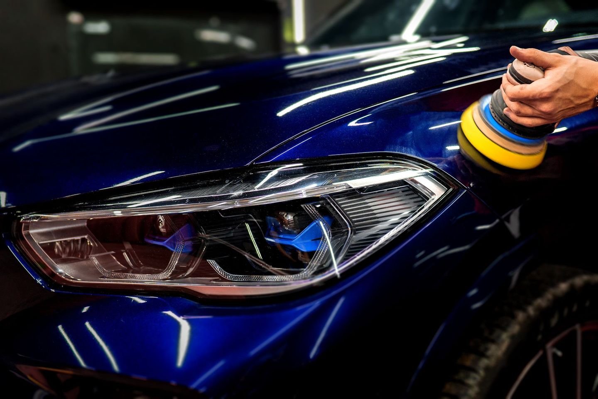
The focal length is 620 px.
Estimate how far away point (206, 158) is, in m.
0.985
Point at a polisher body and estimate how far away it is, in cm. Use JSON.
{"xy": [504, 129], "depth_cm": 97.0}
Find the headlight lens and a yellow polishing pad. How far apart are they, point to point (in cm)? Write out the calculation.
Headlight lens: at (233, 227), depth ≈ 94.7 cm
Yellow polishing pad: at (496, 148), depth ≈ 97.5 cm
Offset in the image plane ≈ 42.9 cm
Depth offset = 97.5 − 94.7 = 2.8 cm
Straight-line distance = √(offset in the image plane² + depth offset²) = √(42.9² + 2.8²) = 43.0 cm
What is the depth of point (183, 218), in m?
0.955
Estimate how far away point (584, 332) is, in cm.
121.4
